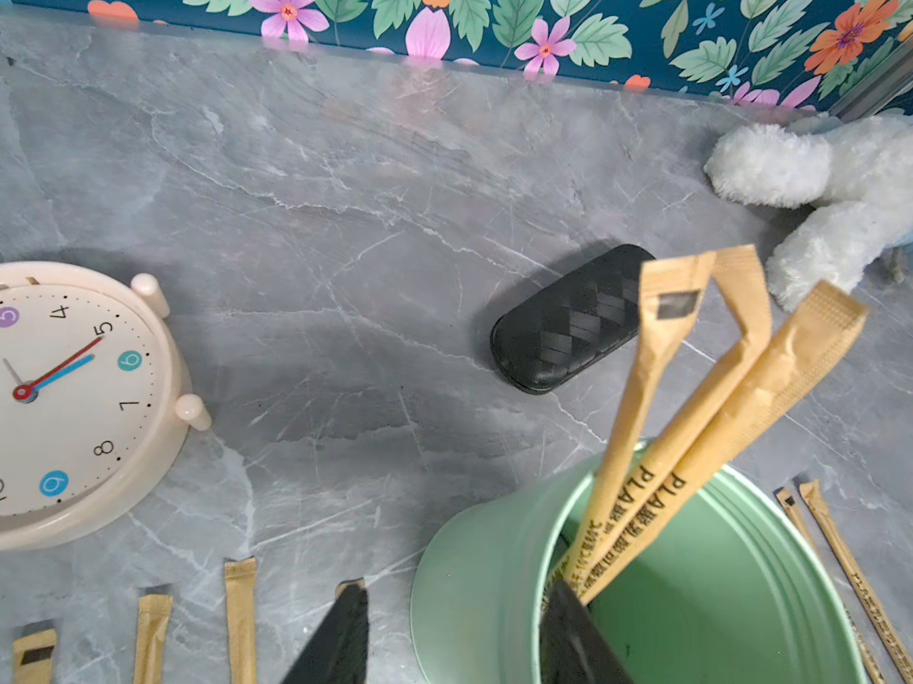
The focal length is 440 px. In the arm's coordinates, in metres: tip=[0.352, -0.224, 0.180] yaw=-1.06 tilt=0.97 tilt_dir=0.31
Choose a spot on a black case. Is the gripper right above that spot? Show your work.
Black case: at (579, 318)
Spot straight below the gripper: (376, 597)
Gap right in the picture ≈ 0.115 m
Gap up in the picture ≈ 0.154 m
Picture right, in the arm's axes = (cos(yaw), sin(yaw)) = (cos(-1.06), sin(-1.06)) = (0.489, -0.872)
Picture up, in the arm's axes = (-sin(yaw), cos(yaw)) = (0.872, 0.489)
Move = gap right · picture right + gap up · picture up = 0.115 · (0.489, -0.872) + 0.154 · (0.872, 0.489) = (0.191, -0.025) m
New position = tip + move = (0.352, -0.224) + (0.191, -0.025) = (0.543, -0.249) m
Distance to move = √(0.191² + (-0.025)²) = 0.193 m
Lined up (within 0.02 m)? 0.193 ≥ 0.02, so no
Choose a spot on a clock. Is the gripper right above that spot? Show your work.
Clock: at (23, 406)
Spot straight below the gripper: (376, 597)
Gap right in the picture ≈ -0.168 m
Gap up in the picture ≈ 0.072 m
Picture right, in the arm's axes = (cos(yaw), sin(yaw)) = (cos(-1.06), sin(-1.06)) = (0.489, -0.872)
Picture up, in the arm's axes = (-sin(yaw), cos(yaw)) = (0.872, 0.489)
Move = gap right · picture right + gap up · picture up = -0.168 · (0.489, -0.872) + 0.072 · (0.872, 0.489) = (-0.019, 0.182) m
New position = tip + move = (0.352, -0.224) + (-0.019, 0.182) = (0.333, -0.042) m
Distance to move = √((-0.019)² + 0.182²) = 0.183 m
Lined up (within 0.02 m)? 0.183 ≥ 0.02, so no
